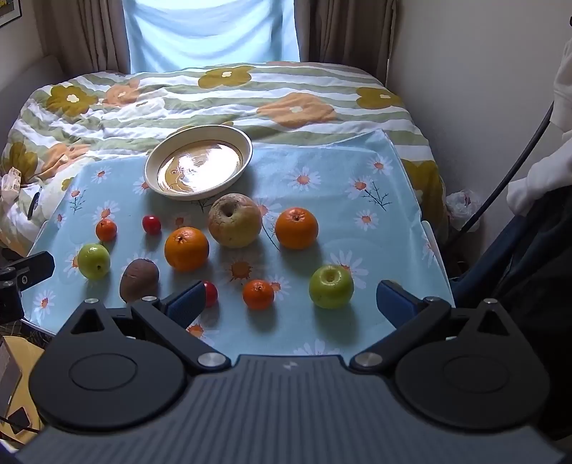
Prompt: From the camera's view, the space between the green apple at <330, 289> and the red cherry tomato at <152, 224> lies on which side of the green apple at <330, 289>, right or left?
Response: left

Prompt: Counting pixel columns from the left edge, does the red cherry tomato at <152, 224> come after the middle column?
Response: no

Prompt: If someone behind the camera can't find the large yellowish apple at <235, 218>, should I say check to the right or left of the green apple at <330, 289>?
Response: left

